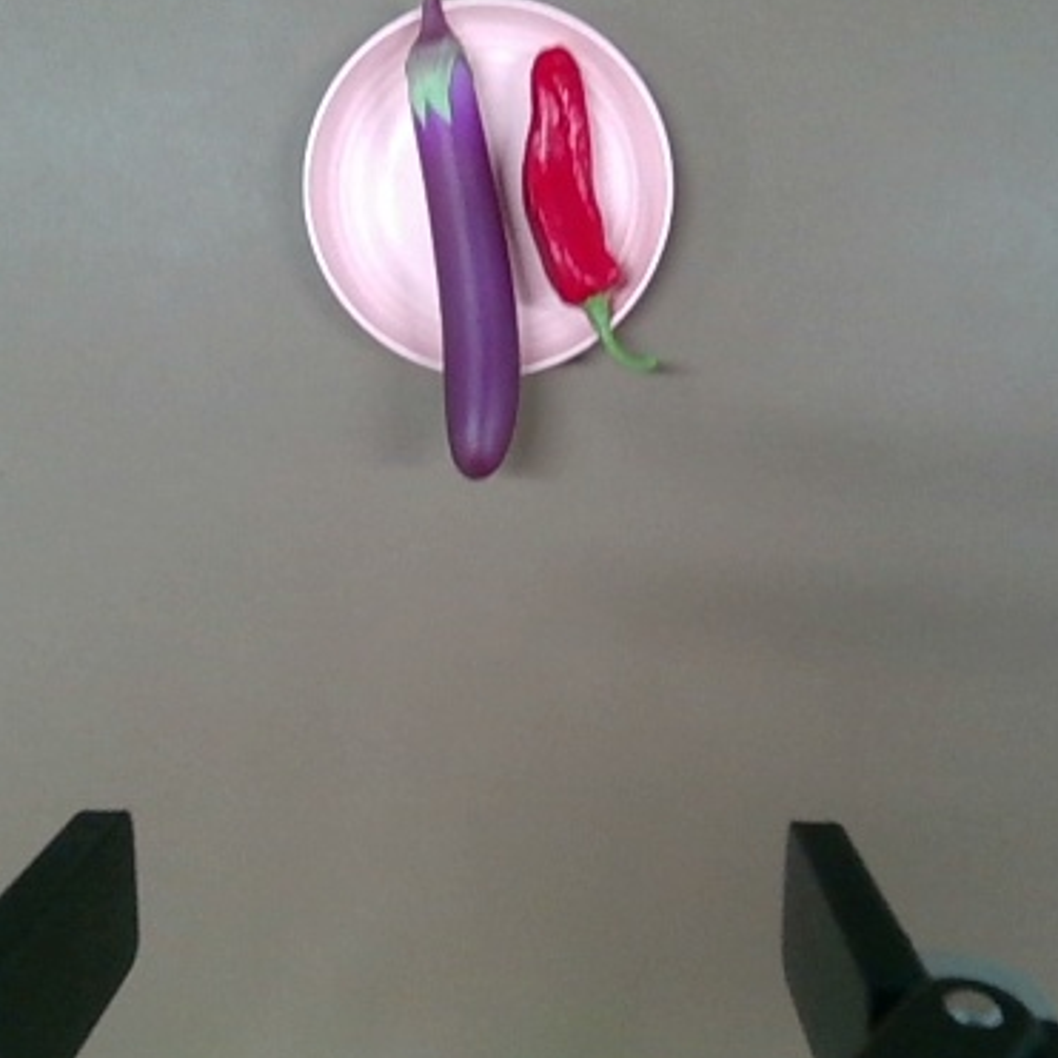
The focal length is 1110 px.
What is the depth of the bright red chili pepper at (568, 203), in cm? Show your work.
Real span ≈ 14.3 cm
Opposite edges: (533, 63), (600, 328)
Span in the image = √((600 - 533)² + (328 - 63)²) = 273 px
Depth = focal length × real span / span in the image = 1110 × 14.3 / 273 = 58.1 cm
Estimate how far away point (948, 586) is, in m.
0.651
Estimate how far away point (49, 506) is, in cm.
64.9
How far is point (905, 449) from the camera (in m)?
0.638
